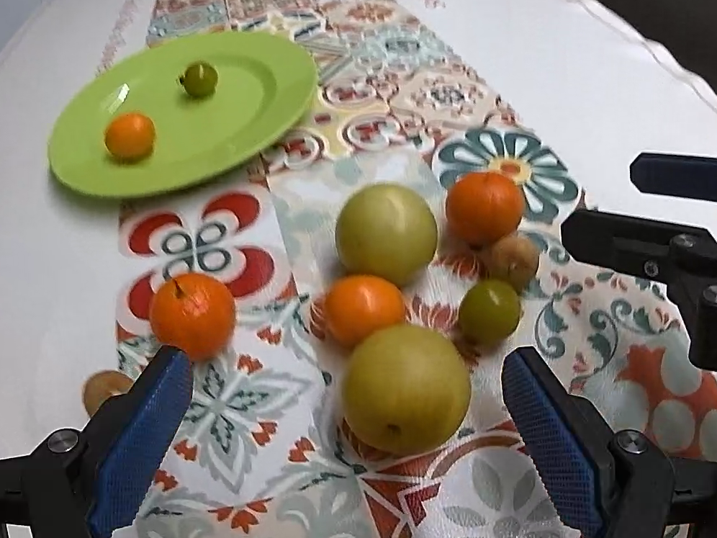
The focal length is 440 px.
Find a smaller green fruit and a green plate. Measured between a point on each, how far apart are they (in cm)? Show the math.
Smaller green fruit: pixel (489, 310), depth ≈ 18.1 cm
Green plate: pixel (265, 88), depth ≈ 32.5 cm
Gap across the image ≈ 19.0 cm
Depth gap = 32.5 − 18.1 = 14.4 cm
Distance = √(gap across the image² + depth gap²) = √(19.0² + 14.4²) = 23.8 cm
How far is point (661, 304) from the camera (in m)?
0.20
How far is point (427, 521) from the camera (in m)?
0.14
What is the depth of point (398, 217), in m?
0.19
